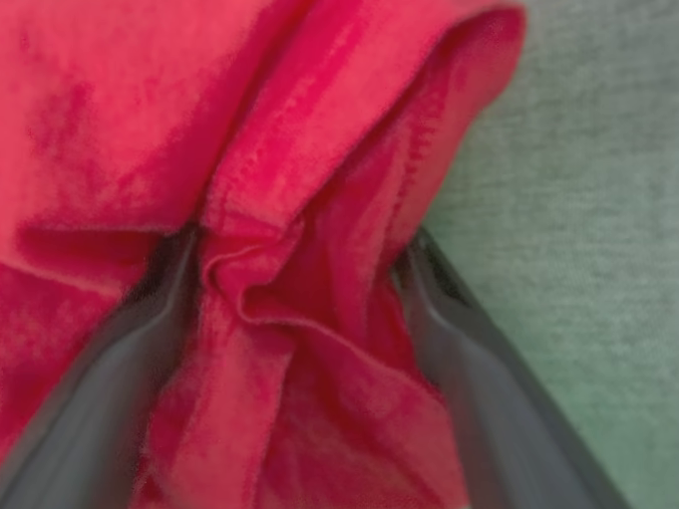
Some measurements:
Camera distance of the point at <553, 274> in centimeters?
9.3
Can you tell how far the point at <538, 432> is from the camera in centimeters?
6.8
If I'm looking through this camera, how far away is the point at <661, 106> in centimeters?
8.2
